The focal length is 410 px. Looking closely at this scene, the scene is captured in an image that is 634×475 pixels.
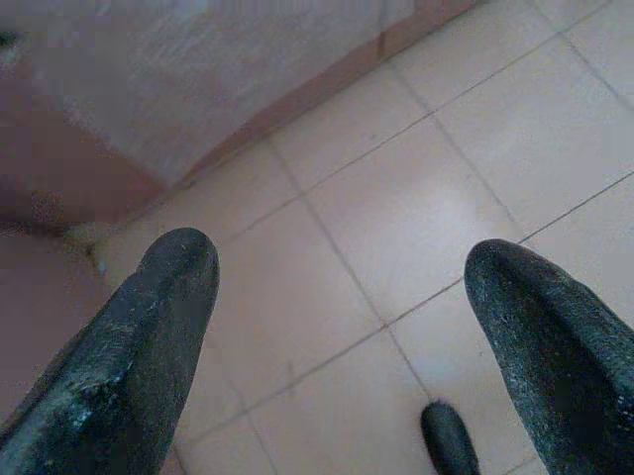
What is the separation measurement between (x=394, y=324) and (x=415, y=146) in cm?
34.0

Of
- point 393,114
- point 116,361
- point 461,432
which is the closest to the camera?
point 116,361

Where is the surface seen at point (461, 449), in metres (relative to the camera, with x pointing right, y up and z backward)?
(0.229, -0.346, -0.641)

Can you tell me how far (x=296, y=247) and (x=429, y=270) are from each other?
251 mm

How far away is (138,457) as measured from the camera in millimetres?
64

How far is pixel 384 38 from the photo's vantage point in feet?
2.500

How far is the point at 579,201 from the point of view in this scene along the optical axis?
2.311ft

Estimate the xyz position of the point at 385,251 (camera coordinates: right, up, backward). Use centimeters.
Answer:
(12.3, -2.8, -74.2)

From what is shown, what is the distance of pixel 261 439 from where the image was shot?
28.02 inches

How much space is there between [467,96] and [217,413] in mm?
771

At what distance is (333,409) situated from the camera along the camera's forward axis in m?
0.699

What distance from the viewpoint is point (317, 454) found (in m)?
0.687

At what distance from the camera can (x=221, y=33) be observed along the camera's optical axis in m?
0.537

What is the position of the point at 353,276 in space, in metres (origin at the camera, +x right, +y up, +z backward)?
(0.062, -0.074, -0.741)

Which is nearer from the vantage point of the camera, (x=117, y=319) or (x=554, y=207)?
(x=117, y=319)

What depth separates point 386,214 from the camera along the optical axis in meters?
0.756

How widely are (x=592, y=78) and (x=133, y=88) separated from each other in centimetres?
80.4

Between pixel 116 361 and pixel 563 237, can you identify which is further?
pixel 563 237

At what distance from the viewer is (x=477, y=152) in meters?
0.751

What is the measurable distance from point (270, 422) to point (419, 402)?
266 mm

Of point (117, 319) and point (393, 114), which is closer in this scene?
point (117, 319)

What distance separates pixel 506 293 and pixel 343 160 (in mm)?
727

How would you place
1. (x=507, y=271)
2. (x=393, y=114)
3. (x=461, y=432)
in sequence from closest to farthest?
(x=507, y=271)
(x=461, y=432)
(x=393, y=114)
